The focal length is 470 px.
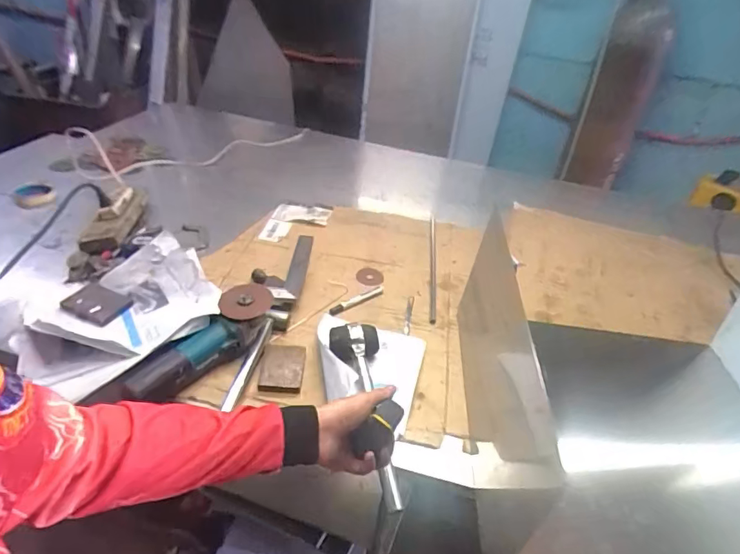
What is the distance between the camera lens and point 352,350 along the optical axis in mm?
839

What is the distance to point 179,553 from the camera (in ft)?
4.226

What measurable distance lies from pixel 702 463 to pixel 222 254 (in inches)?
82.38

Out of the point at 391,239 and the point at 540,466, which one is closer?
the point at 540,466

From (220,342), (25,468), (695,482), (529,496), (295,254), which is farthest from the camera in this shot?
(695,482)

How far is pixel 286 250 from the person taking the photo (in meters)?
1.168

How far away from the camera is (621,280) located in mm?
1157

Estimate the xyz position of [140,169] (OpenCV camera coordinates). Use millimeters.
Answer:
(-714, -337, 1453)

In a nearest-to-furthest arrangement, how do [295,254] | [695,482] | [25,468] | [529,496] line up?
[25,468], [529,496], [295,254], [695,482]

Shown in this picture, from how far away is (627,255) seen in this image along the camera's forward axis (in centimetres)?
125.5

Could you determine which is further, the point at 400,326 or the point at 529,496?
the point at 400,326

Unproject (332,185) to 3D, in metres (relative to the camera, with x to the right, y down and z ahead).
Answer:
(-0.123, -0.303, 1.537)

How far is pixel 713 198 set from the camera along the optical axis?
1.651 meters

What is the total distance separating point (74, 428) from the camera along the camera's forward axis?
37.5cm

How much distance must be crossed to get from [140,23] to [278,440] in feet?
7.132

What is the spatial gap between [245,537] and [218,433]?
0.998 m

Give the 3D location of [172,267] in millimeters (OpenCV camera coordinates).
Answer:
(-404, -20, 955)

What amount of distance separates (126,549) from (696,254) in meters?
1.721

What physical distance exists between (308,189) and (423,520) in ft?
3.498

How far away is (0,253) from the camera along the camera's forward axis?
3.786 feet

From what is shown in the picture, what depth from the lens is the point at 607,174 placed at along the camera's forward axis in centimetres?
176.6

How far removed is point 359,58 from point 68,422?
2.076m
